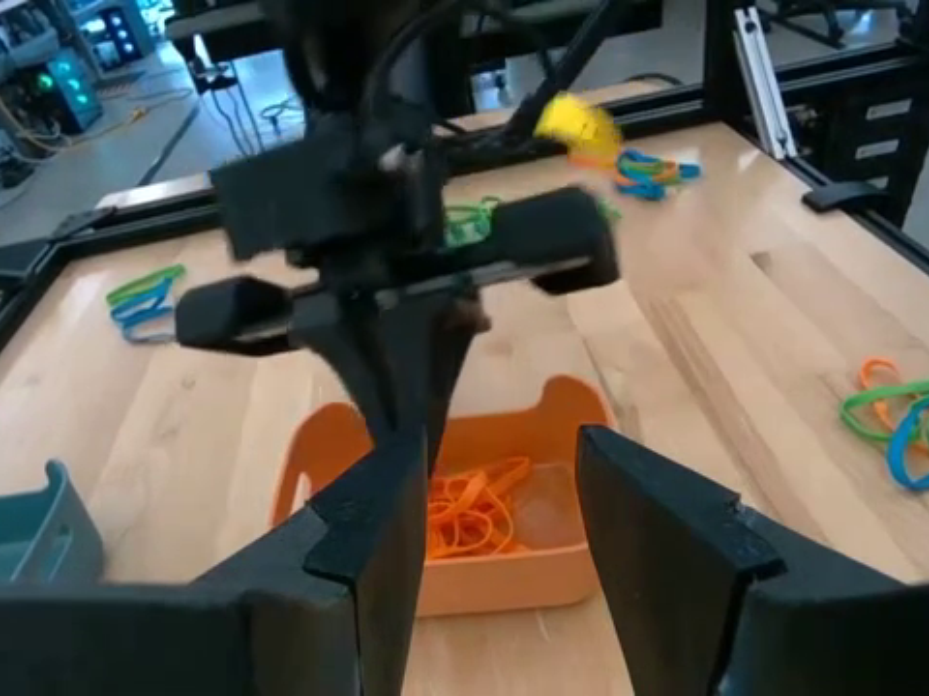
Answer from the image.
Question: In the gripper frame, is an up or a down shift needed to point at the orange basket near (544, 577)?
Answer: It's down in the gripper's frame.

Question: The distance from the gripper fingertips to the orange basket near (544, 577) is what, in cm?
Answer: The orange basket near (544, 577) is 16.3 cm away.

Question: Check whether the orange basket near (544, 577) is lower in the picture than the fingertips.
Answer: Yes.

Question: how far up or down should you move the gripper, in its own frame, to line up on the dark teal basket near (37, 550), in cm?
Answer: It's 13.0 cm down.

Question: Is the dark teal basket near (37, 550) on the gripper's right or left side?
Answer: Left.

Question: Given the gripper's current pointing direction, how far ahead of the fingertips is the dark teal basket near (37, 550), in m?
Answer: That'd be 0.144 m.

